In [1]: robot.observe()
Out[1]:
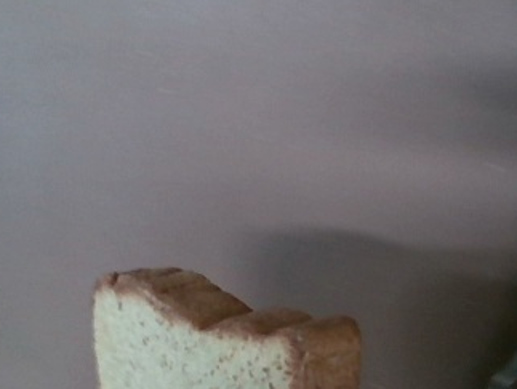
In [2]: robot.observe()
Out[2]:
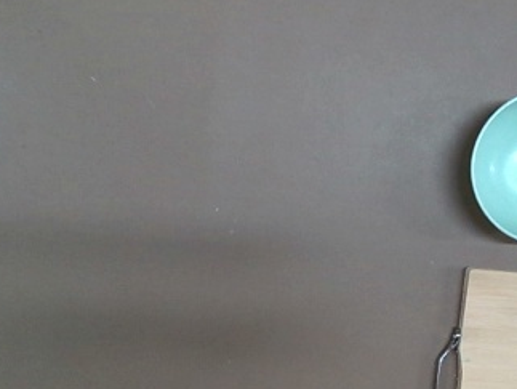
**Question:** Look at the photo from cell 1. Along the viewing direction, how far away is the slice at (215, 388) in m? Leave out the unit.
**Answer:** 0.175

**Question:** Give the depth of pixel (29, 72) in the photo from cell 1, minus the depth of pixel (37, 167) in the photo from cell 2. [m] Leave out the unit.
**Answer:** -0.165

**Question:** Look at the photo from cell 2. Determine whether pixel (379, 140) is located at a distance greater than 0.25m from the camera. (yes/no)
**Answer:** Yes

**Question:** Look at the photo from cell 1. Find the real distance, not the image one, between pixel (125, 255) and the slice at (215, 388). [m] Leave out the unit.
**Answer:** 0.254

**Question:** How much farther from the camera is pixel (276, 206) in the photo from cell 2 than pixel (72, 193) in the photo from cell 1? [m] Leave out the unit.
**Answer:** 0.144

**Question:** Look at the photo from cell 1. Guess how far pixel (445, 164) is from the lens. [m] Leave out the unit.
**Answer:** 0.257

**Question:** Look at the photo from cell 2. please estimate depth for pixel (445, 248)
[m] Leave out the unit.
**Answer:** 0.571

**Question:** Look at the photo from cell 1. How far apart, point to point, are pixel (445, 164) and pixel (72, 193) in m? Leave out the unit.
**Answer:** 0.275

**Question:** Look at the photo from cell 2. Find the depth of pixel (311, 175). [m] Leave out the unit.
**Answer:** 0.581

